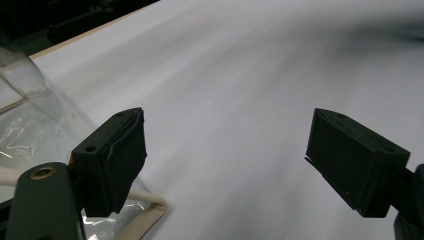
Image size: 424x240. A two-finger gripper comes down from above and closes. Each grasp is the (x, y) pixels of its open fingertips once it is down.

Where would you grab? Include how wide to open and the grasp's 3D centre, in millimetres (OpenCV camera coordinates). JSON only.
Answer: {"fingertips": [[147, 223], [155, 182]], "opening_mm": 28, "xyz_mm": [-39, 53, 142]}

